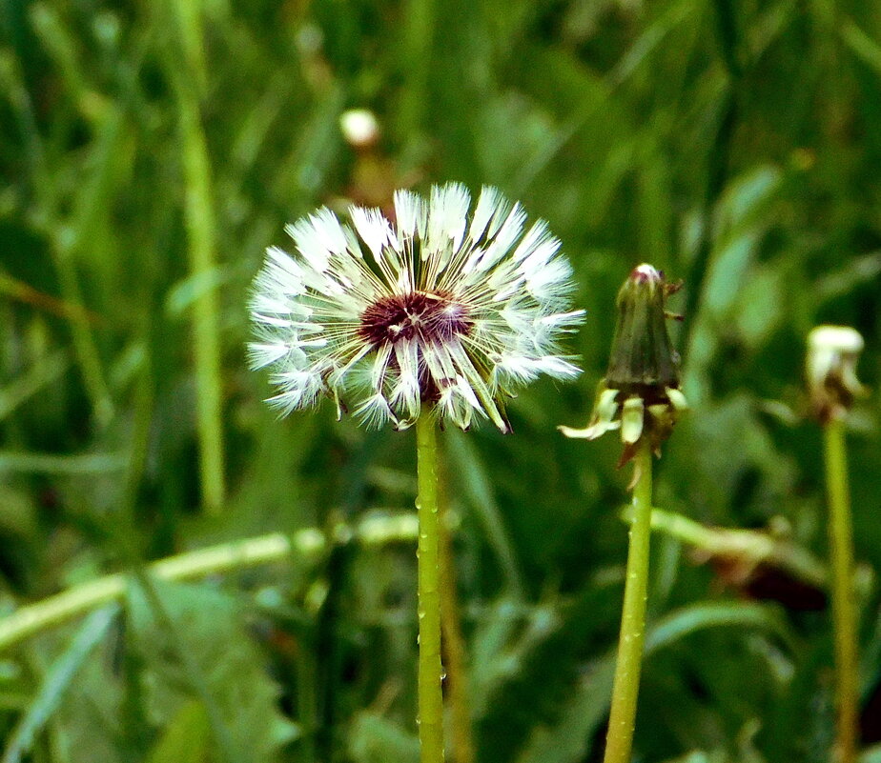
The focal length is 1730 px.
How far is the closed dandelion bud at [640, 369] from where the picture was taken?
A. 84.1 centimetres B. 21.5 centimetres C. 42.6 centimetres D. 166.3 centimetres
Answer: B. 21.5 centimetres
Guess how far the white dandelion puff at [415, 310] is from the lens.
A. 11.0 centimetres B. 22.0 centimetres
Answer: B. 22.0 centimetres
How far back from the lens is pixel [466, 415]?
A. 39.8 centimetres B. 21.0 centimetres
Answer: B. 21.0 centimetres
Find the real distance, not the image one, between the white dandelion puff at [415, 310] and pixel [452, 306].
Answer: 0.5 centimetres
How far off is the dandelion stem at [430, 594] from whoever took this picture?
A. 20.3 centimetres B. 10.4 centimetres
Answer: A. 20.3 centimetres
